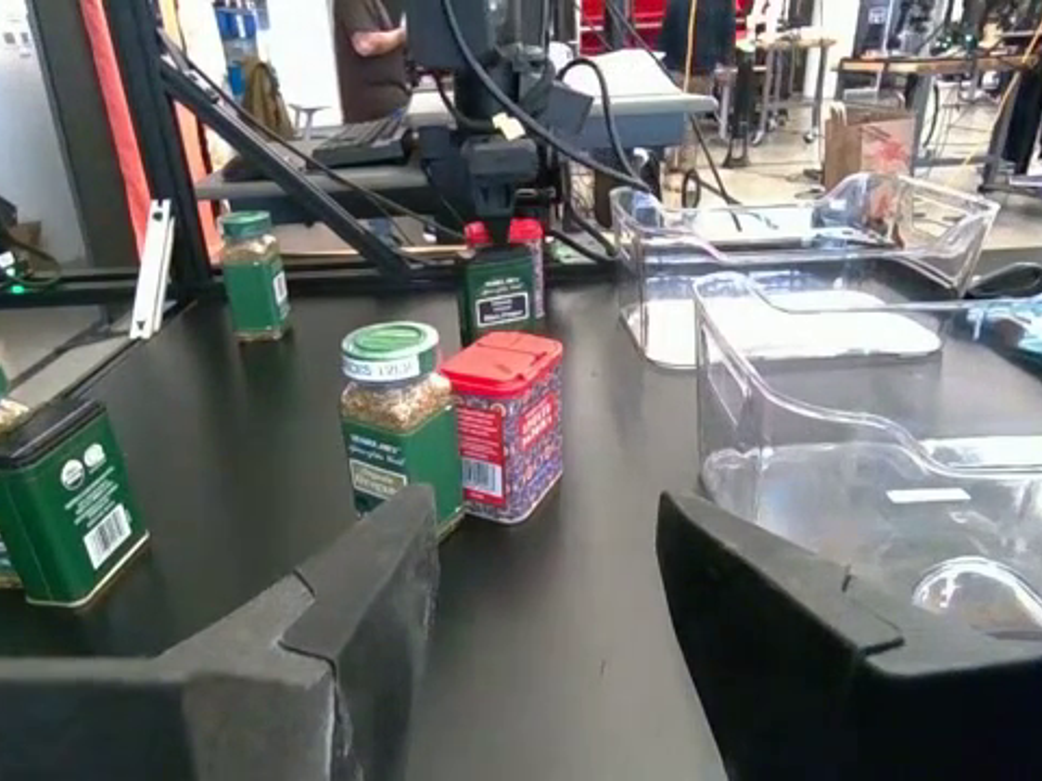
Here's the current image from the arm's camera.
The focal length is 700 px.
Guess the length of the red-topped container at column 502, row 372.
Approximately 10.3 cm.
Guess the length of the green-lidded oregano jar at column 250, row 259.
Approximately 12.2 cm.
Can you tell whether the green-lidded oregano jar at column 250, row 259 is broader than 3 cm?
Yes.
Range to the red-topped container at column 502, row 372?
Approximately 35.3 cm.
